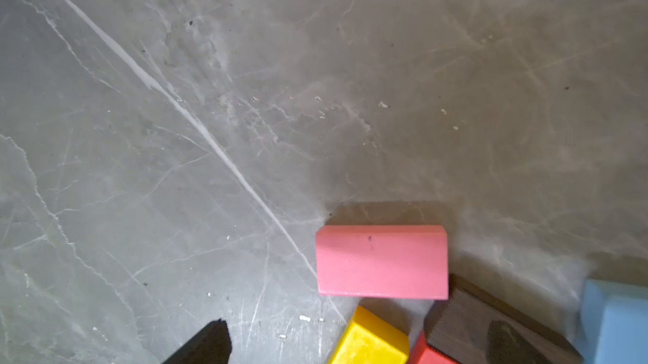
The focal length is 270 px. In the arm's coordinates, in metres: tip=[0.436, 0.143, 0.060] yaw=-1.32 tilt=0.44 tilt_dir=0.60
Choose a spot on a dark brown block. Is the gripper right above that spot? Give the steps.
Dark brown block: pixel (459, 327)
Spot straight below the gripper: (365, 290)
Offset right in the picture ~ 0.043 m
Offset up in the picture ~ -0.014 m
Picture right, in the arm's axes = (cos(yaw), sin(yaw)) = (cos(-1.32), sin(-1.32)) = (0.248, -0.969)
Picture up, in the arm's axes = (-sin(yaw), cos(yaw)) = (0.969, 0.248)
Move = offset right * picture right + offset up * picture up = 0.043 * (0.248, -0.969) + (-0.014) * (0.969, 0.248) = (-0.003, -0.045) m
New position = tip + move = (0.436, 0.143) + (-0.003, -0.045) = (0.433, 0.098) m
Length of the move = sqrt((-0.003)**2 + (-0.045)**2) = 0.045 m
Lined up (within 0.02 m)? 0.045 >= 0.02, so no
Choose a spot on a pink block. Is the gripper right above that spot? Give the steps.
Pink block: pixel (382, 263)
Spot straight below the gripper: (365, 290)
Offset right in the picture ~ 0.007 m
Offset up in the picture ~ 0.013 m
Picture right, in the arm's axes = (cos(yaw), sin(yaw)) = (cos(-1.32), sin(-1.32)) = (0.248, -0.969)
Picture up, in the arm's axes = (-sin(yaw), cos(yaw)) = (0.969, 0.248)
Move = offset right * picture right + offset up * picture up = 0.007 * (0.248, -0.969) + 0.013 * (0.969, 0.248) = (0.014, -0.004) m
New position = tip + move = (0.436, 0.143) + (0.014, -0.004) = (0.450, 0.139) m
Length of the move = sqrt(0.014**2 + (-0.004)**2) = 0.015 m
Lined up (within 0.02 m)? 0.015 < 0.02, so yes
